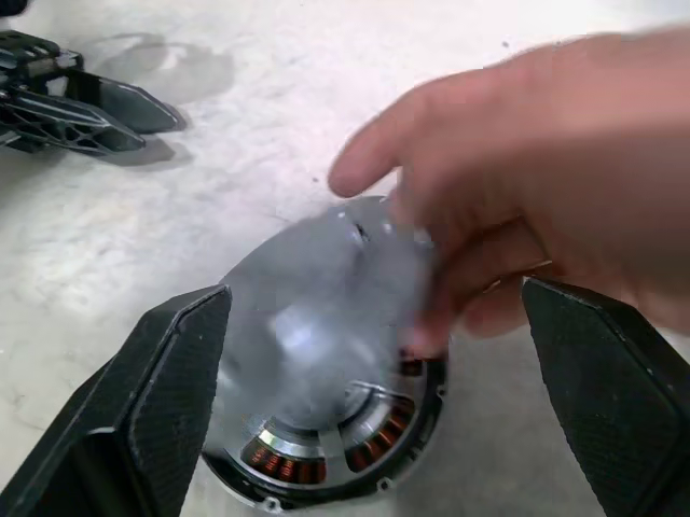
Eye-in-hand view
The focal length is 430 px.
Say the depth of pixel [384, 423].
14.4 cm.

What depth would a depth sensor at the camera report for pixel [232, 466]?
14.2 cm.

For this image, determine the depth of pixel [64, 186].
25.8 cm.

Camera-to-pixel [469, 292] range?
13.1 cm.

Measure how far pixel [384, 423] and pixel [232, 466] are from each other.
5.3 cm.

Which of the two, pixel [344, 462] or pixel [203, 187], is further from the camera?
Pixel [203, 187].

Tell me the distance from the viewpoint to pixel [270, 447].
14.3 cm.

